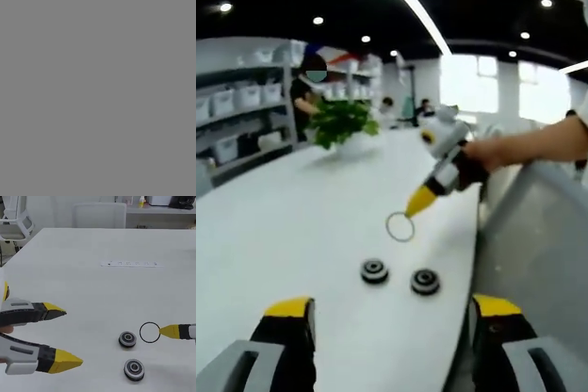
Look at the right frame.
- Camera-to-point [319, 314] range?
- ~23.0 cm
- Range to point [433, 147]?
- ~32.6 cm
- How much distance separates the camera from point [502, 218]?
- ~34.2 cm
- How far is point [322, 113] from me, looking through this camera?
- ~83.6 cm
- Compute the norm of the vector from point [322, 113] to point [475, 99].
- ~476.2 cm
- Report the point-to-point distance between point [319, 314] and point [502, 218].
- ~35.4 cm
